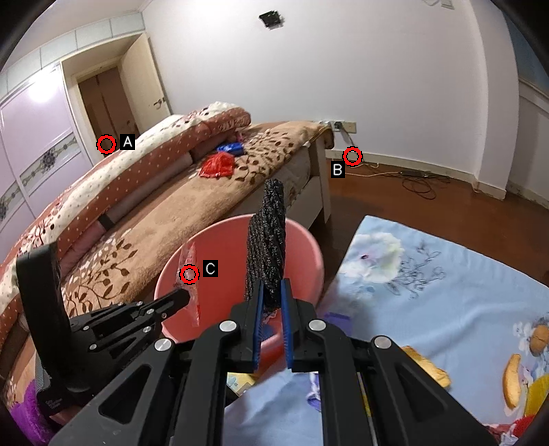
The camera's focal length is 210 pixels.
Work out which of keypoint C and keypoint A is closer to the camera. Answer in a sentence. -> That's keypoint C.
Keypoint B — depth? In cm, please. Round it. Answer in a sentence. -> It's roughly 150 cm from the lens.
